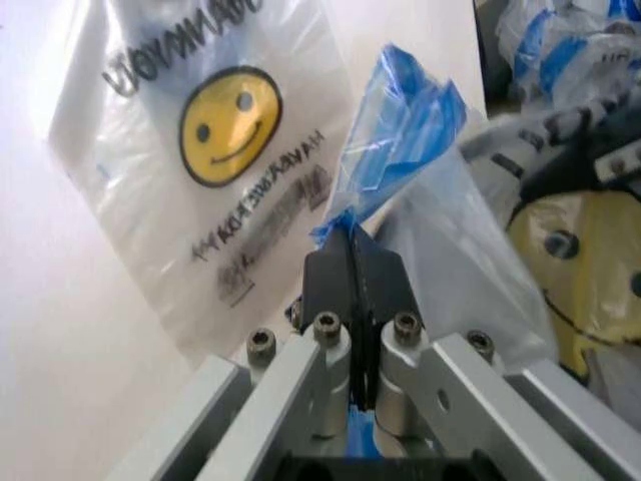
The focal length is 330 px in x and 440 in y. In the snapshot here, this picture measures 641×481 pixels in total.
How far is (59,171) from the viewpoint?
0.291 meters

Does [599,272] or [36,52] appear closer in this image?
[599,272]

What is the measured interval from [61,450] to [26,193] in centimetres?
19.9

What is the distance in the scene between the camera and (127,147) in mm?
312

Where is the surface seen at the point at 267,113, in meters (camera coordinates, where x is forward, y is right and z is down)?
(0.378, -0.061, -0.114)

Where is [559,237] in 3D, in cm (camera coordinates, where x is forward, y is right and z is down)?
(17.9, 13.2, -0.3)

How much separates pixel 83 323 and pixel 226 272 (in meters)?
0.147

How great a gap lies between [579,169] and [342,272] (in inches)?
5.87

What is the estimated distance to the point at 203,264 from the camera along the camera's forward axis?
1.217 feet

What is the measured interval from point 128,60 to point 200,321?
219mm

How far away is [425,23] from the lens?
20.94 inches

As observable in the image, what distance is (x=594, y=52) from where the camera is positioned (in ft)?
2.153

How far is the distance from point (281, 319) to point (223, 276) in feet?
0.367

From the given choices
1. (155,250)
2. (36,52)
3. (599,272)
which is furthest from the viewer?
(155,250)

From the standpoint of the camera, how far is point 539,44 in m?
0.725

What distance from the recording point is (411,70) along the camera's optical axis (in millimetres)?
145

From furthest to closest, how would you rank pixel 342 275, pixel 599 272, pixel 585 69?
pixel 585 69 > pixel 599 272 > pixel 342 275

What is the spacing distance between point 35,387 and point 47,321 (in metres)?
0.051

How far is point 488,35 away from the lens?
0.885m

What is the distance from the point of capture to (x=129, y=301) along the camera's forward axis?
345 millimetres

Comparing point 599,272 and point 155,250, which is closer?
point 599,272

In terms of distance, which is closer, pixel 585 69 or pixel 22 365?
pixel 22 365

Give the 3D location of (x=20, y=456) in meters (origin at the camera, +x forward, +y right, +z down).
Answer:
(0.312, -0.291, 0.154)
